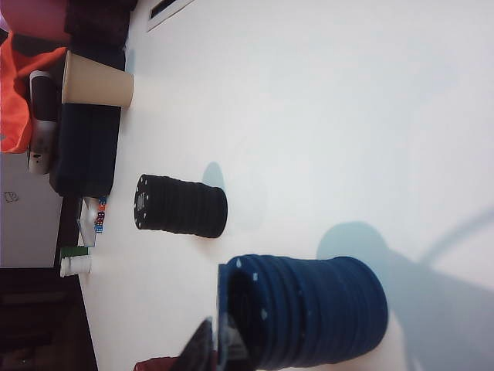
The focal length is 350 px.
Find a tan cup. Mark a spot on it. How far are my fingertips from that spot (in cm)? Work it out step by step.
Where the fingertips would meet: pixel (218, 321), depth ~ 9.6 cm
Tan cup: pixel (91, 83), depth ~ 51.2 cm
Forward = object depth - fingertip depth = 51.2 - 9.6 = 41.6 cm
Right of the fingertips ~ -22.3 cm
Down from the fingertips ~ -18.4 cm
Straight-line distance = sqrt(forward**2 + right**2 + down**2) = sqrt(41.6**2 + (-22.3)**2 + (-18.4)**2) = 50.7 cm
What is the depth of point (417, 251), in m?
0.126
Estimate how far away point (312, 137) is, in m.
0.180
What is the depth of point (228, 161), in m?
0.259
